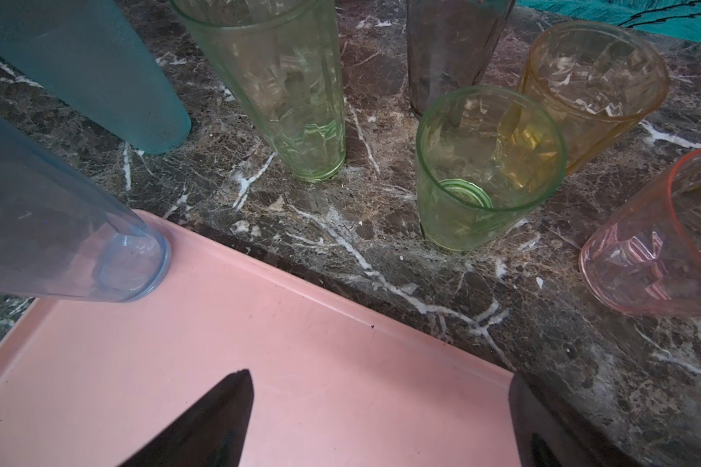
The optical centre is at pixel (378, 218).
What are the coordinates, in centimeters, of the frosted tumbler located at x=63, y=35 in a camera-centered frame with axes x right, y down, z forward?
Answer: (-20.2, -11.9, 17.6)
